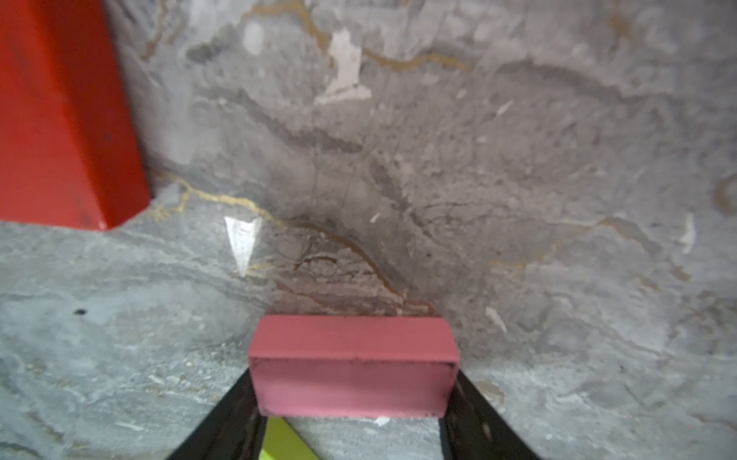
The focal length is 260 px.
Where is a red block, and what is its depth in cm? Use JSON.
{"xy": [73, 179], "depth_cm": 5.1}
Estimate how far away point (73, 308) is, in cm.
8.5
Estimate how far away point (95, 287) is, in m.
0.081
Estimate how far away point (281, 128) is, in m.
0.061
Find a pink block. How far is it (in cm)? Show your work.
Pixel: (331, 366)
Edges: (249, 365), (458, 368)
Size in pixels = sqrt((458 - 249)**2 + (368 - 365)**2) = 209 px
Actual size ~ 5.9 cm
Depth = focal length * actual size / size in pixels = 260 * 5.9 / 209 = 7.3 cm
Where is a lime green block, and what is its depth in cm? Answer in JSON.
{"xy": [285, 446], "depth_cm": 10.6}
